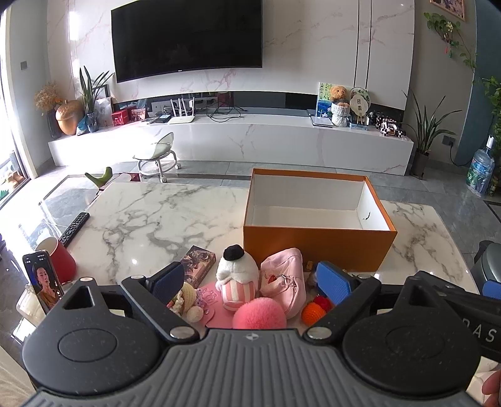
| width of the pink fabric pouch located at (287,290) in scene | 7 centimeters |
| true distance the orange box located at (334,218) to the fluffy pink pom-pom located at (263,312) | 36 centimeters |
